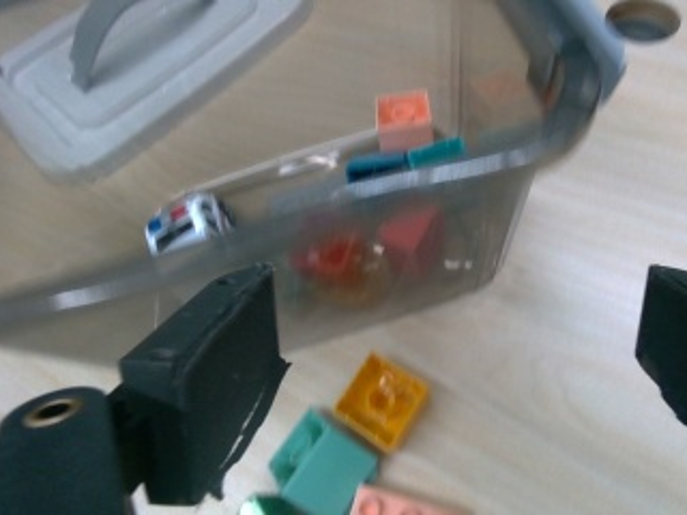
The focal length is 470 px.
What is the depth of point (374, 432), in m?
0.20
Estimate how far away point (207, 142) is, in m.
0.32
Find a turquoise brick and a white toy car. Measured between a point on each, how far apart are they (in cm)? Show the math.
Turquoise brick: pixel (323, 464), depth ~ 19.1 cm
White toy car: pixel (192, 219), depth ~ 23.5 cm
Gap across the image ~ 12.9 cm
Depth gap = 23.5 - 19.1 = 4.4 cm
Total distance = sqrt(gap across the image**2 + depth gap**2) = sqrt(12.9**2 + 4.4**2) = 13.6 cm
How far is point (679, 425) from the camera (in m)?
0.21
